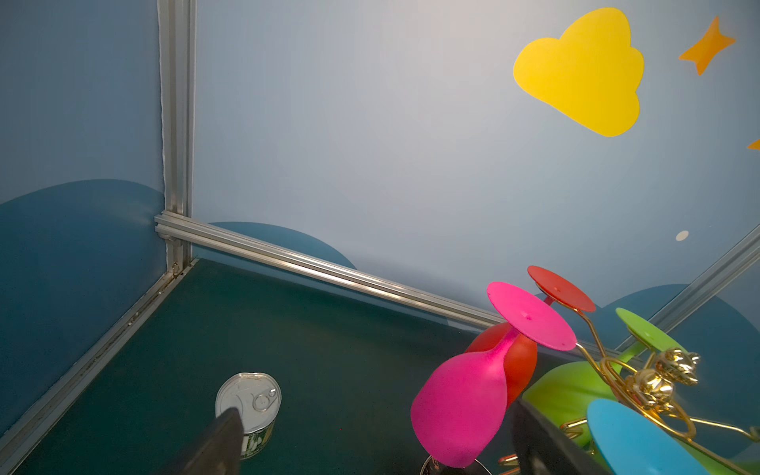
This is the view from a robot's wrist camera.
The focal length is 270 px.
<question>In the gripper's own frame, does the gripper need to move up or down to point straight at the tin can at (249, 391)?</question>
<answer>down</answer>
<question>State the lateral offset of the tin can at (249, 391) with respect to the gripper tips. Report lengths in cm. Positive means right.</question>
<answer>-14.6</answer>
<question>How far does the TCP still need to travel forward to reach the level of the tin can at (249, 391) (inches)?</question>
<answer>6.4</answer>
